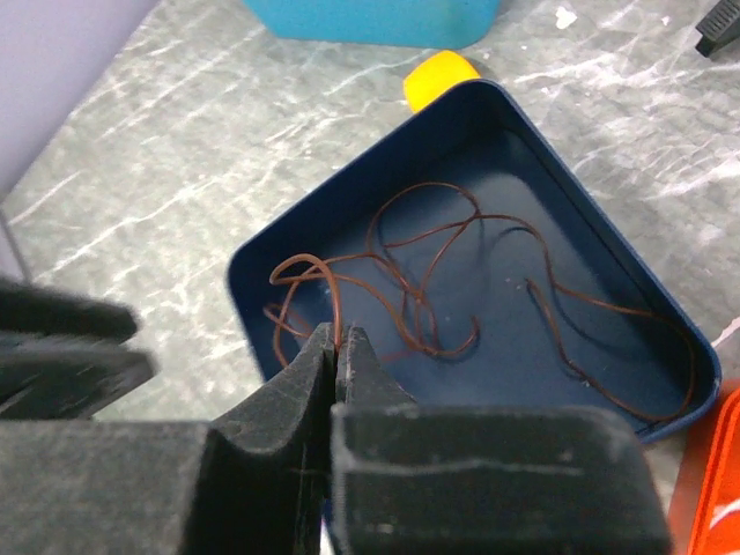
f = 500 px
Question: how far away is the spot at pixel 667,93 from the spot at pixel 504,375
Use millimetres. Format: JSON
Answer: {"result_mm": 174}

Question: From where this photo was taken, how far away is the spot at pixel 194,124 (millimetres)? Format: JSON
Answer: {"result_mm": 406}

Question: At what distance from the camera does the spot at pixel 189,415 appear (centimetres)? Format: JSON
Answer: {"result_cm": 35.2}

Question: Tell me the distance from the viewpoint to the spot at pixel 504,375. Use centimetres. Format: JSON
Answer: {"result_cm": 27.1}

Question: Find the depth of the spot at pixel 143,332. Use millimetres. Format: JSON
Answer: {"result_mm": 385}

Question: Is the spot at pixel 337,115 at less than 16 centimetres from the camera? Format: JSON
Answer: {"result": false}

